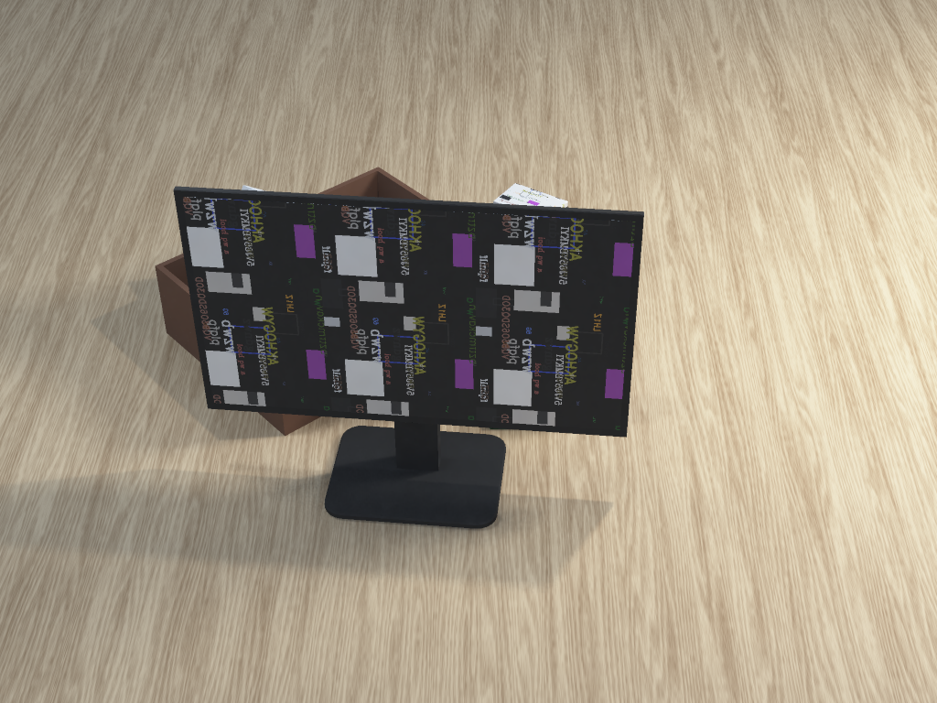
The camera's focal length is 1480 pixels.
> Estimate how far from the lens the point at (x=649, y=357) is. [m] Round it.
Looks like 2.1m.
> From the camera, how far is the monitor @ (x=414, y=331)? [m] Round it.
The monitor @ (x=414, y=331) sits about 1.8m away.
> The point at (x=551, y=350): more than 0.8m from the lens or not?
Yes
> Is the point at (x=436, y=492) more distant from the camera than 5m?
No
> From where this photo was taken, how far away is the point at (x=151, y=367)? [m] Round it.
2.1m or so.
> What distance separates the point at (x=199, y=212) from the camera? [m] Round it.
Approximately 1.7m.
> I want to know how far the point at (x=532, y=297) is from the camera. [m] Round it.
About 1.7m from the camera.
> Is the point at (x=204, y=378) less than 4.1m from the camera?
Yes
